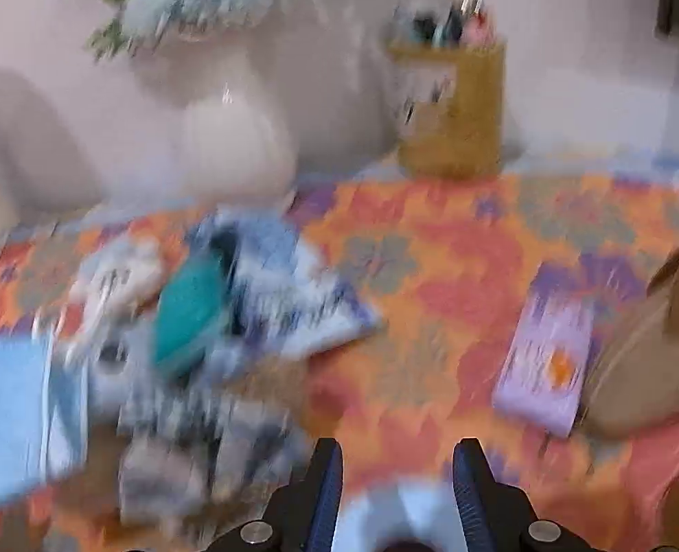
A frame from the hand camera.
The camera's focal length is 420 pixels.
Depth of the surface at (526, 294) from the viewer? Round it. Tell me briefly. 10 inches.
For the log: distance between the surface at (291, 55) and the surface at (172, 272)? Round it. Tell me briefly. approx 9 inches
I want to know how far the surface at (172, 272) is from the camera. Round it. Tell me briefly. 13 inches.
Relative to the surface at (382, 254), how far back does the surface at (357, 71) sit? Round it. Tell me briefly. Something like 3 inches.
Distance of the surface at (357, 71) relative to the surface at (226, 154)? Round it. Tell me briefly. About 6 inches, straight-line.
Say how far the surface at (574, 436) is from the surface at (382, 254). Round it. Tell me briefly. They're about 7 inches apart.
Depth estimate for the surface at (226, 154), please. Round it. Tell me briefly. Approximately 12 inches.
